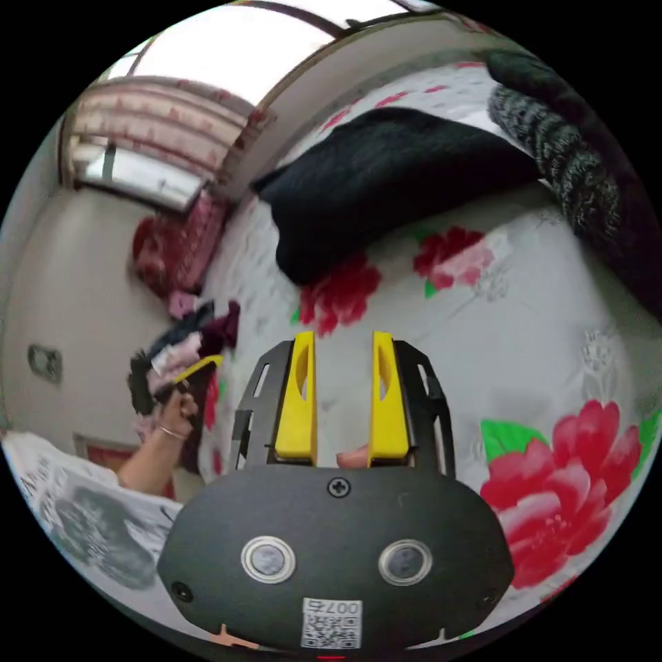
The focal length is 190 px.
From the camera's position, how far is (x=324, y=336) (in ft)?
0.888

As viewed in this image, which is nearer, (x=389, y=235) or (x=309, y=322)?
(x=389, y=235)

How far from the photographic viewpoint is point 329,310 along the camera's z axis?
27.8cm

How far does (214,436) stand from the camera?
1.575 ft

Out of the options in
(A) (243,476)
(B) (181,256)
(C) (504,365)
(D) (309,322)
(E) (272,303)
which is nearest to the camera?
(A) (243,476)

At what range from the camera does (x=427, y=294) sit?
186mm

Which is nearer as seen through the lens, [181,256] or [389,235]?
[389,235]

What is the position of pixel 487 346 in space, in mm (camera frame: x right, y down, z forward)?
(134, 8, 136)

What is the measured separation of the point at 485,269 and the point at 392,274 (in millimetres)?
107

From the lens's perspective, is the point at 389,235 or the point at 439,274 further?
the point at 389,235

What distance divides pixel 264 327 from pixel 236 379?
16.1cm

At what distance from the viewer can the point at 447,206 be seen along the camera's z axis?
17.8cm

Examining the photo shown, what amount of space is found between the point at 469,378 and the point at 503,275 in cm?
10.3

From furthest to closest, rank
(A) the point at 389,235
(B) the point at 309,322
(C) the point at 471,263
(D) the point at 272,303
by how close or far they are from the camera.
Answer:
(D) the point at 272,303, (B) the point at 309,322, (A) the point at 389,235, (C) the point at 471,263

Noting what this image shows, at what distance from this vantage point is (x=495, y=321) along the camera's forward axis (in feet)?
0.443

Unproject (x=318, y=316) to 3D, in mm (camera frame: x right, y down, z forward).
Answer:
(-20, -30, 290)

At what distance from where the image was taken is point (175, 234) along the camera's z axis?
4.274 ft

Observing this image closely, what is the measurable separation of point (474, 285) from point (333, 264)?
0.662 ft

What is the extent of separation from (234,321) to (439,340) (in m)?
0.538

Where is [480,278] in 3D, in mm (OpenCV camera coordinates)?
(143, -56, 150)

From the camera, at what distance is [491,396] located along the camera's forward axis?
0.407 ft

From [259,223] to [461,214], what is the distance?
2.653ft

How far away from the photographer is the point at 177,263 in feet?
4.423
